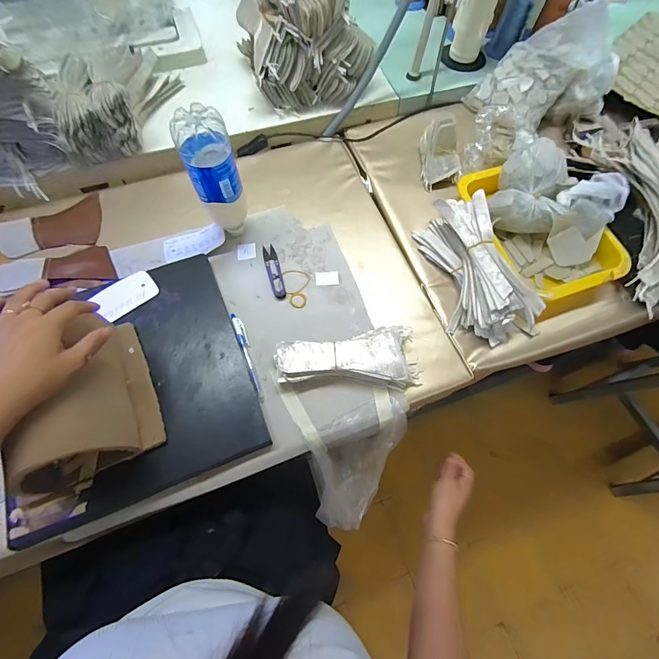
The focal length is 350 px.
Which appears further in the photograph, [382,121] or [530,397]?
[530,397]

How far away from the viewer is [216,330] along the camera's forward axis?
498 millimetres

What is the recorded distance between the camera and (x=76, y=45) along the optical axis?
67.3 centimetres

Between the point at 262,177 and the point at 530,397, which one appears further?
the point at 530,397

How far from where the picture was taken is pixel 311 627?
10.79 inches

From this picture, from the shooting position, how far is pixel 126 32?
69.6 centimetres

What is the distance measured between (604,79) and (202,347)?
2.889 feet

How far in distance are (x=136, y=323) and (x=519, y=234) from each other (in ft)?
2.03

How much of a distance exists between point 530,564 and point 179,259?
1.33m

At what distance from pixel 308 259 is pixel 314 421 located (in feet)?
0.84

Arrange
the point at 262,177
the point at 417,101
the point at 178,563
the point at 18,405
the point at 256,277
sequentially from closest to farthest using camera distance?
1. the point at 18,405
2. the point at 178,563
3. the point at 256,277
4. the point at 262,177
5. the point at 417,101

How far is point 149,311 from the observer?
0.51 metres

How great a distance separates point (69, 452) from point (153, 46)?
2.410 ft

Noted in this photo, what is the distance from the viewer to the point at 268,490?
49.8 cm

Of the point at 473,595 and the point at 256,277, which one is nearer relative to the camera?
the point at 256,277

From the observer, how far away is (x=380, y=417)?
18.83 inches

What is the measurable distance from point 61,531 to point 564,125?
41.27 inches

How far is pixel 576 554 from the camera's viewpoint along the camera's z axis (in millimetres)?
1075

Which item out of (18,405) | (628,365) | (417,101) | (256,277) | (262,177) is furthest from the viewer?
(628,365)

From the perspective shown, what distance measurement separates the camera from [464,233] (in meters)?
0.53

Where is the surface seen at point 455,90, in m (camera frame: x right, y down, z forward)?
(0.254, -0.480, 0.711)

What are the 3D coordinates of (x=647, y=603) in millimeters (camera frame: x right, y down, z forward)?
(900, 776, 1002)

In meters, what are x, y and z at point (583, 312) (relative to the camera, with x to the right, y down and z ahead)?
(0.403, -0.027, 0.561)
